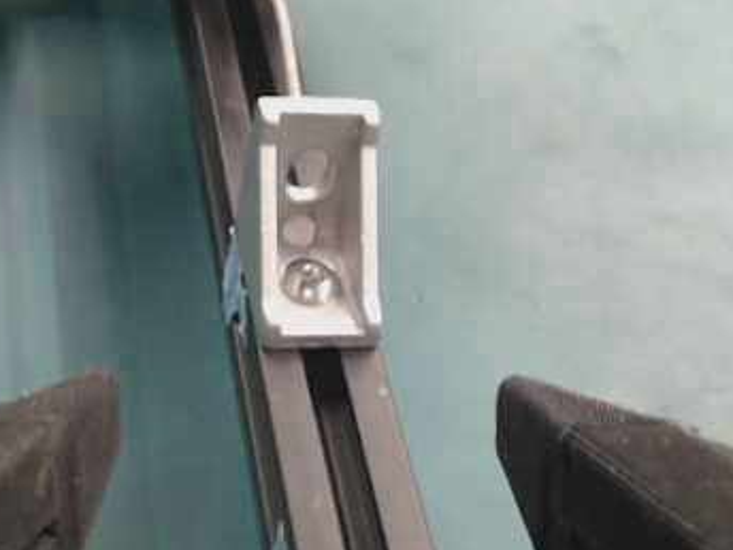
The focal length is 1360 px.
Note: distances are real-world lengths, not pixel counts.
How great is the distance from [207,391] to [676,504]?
0.145 metres

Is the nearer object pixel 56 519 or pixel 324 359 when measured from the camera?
pixel 56 519

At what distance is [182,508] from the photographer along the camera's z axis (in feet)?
0.735

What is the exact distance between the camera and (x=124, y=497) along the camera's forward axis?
0.732ft

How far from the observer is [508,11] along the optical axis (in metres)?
0.363

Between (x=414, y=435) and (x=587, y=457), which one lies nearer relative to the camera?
(x=587, y=457)

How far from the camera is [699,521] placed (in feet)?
0.348

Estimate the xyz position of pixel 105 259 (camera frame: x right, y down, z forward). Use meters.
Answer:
(-0.051, -0.003, 0.265)

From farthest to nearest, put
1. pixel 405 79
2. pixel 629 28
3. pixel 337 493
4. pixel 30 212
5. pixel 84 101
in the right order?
pixel 629 28 → pixel 405 79 → pixel 84 101 → pixel 30 212 → pixel 337 493

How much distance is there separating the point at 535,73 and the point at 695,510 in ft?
0.804

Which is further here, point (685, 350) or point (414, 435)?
point (685, 350)

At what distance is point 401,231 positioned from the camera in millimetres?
288

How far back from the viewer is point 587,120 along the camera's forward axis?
33.1cm

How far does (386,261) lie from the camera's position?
280 millimetres

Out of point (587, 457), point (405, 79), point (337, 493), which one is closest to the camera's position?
point (587, 457)

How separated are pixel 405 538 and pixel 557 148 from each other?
0.514ft

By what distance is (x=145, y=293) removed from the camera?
0.854 ft

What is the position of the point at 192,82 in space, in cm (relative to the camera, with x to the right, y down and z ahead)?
(-3.5, -3.9, 27.2)

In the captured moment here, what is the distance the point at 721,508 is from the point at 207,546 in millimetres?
126

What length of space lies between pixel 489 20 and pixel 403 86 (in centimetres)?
4.3

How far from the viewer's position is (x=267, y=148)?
8.16 inches

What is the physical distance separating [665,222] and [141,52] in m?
0.127

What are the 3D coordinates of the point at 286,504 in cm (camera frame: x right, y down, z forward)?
(-1.1, 3.2, 18.5)
